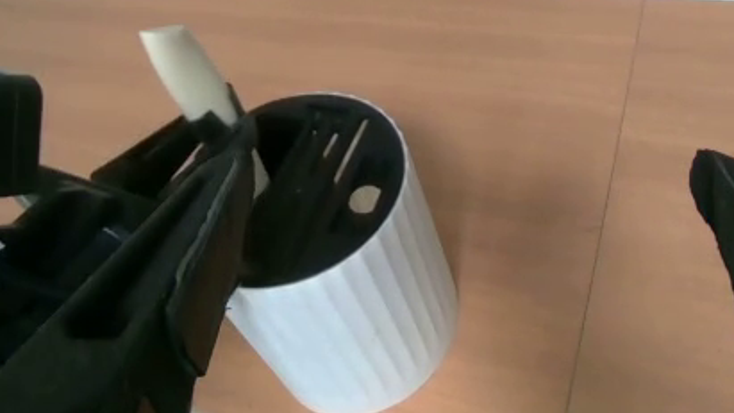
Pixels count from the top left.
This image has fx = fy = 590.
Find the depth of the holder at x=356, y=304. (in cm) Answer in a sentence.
The holder at x=356, y=304 sits 35.1 cm from the camera.
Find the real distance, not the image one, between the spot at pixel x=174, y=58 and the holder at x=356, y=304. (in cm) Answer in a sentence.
In the real scene, the spot at pixel x=174, y=58 and the holder at x=356, y=304 are separated by 16.8 cm, point to point.
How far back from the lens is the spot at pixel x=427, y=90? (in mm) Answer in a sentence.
From the lens, the spot at pixel x=427, y=90 is about 675 mm away.
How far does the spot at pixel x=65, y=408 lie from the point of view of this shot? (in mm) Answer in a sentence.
The spot at pixel x=65, y=408 appears at a camera distance of 72 mm.
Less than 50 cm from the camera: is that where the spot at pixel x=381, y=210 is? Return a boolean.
True
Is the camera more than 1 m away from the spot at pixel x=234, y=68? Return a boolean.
False
